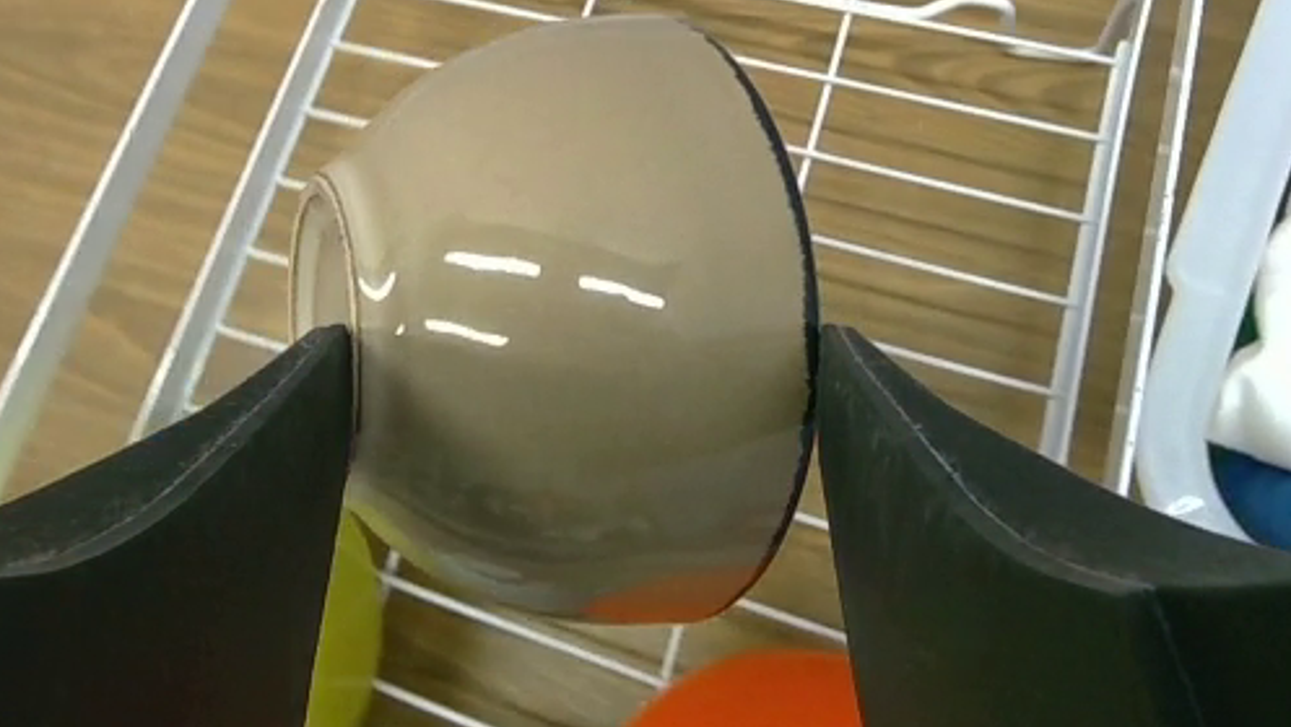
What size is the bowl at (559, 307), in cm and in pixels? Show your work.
Actual size ≈ 9.4 cm
Edge pixels: (554, 24), (554, 614)
Size in pixels = 614 - 24 = 590 px
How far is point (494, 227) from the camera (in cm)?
14.4
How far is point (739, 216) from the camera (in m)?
0.145
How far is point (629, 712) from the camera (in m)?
0.308
